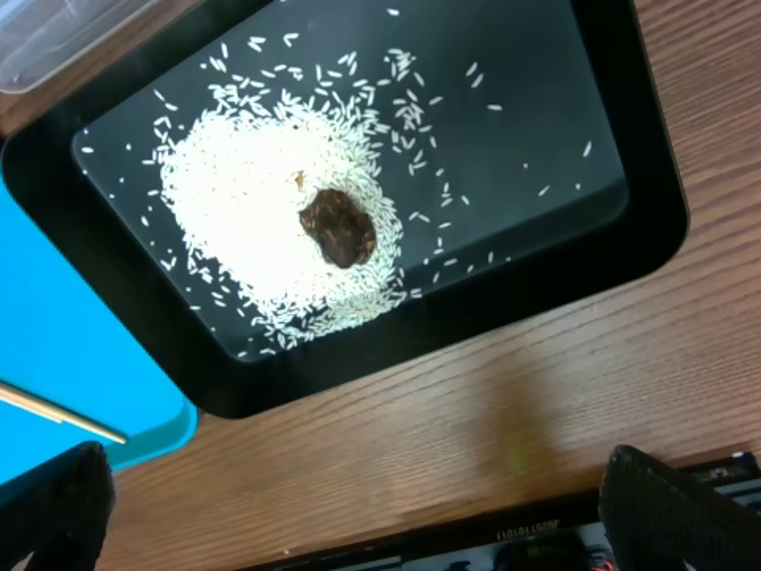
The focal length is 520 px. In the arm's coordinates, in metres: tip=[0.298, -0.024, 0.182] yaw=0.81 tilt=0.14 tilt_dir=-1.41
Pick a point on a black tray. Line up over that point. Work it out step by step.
Black tray: at (592, 238)
Going straight down, the gripper lands at: (387, 162)
Offset right in the image: about 0.105 m
Offset up in the image: about -0.034 m
Image right, in the arm's axes = (cos(yaw), sin(yaw)) = (cos(0.81), sin(0.81)) = (0.689, 0.724)
Image up, in the arm's axes = (-sin(yaw), cos(yaw)) = (-0.724, 0.689)
Move = offset right * image right + offset up * image up = 0.105 * (0.689, 0.724) + (-0.034) * (-0.724, 0.689) = (0.097, 0.053) m
New position = tip + move = (0.298, -0.024) + (0.097, 0.053) = (0.395, 0.029) m
Length of the move = sqrt(0.097^2 + 0.053^2) = 0.111 m
Already lined up (within 0.02 m)? 0.111 >= 0.02, so no
